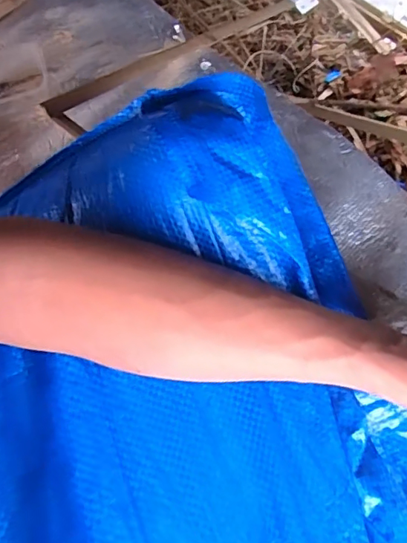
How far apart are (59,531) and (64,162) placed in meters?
0.238

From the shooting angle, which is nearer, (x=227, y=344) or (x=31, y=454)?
(x=227, y=344)

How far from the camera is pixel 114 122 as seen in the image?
0.363m

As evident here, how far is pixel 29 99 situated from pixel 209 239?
14.72 inches

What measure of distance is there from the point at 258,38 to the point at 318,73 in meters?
0.171

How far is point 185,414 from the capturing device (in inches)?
14.13

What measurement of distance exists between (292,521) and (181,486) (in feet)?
0.239

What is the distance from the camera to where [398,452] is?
42.9 cm

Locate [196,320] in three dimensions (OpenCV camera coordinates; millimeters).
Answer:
(-4, 26, 306)

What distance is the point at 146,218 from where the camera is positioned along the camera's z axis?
34.7 centimetres

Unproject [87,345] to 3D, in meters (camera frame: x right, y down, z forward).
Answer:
(-0.065, 0.038, 0.299)

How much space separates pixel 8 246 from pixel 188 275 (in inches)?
4.01

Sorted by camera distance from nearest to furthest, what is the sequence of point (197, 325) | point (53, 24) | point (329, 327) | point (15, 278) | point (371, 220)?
1. point (15, 278)
2. point (197, 325)
3. point (329, 327)
4. point (371, 220)
5. point (53, 24)

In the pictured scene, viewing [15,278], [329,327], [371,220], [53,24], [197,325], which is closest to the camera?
[15,278]

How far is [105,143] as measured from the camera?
1.200 ft

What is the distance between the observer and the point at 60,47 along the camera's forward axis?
2.073ft

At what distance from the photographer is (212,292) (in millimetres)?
310

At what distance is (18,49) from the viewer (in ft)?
1.959

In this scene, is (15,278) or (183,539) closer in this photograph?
(15,278)

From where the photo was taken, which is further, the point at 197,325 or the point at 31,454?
the point at 31,454

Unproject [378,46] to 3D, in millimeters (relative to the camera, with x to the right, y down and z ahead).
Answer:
(432, -554, 1187)

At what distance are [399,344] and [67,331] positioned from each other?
0.723 ft

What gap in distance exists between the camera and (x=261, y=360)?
1.083ft
